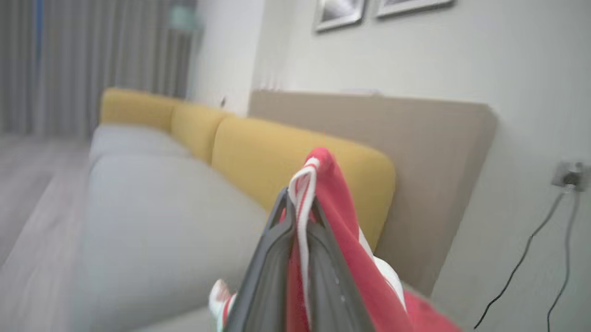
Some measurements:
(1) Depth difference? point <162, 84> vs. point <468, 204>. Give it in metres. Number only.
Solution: 2.02
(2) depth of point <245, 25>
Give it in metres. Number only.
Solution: 1.83
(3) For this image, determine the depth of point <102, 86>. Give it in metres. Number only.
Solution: 2.57
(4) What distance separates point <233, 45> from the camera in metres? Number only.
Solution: 2.00
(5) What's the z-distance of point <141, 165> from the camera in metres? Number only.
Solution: 0.98
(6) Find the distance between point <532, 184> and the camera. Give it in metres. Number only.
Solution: 0.77
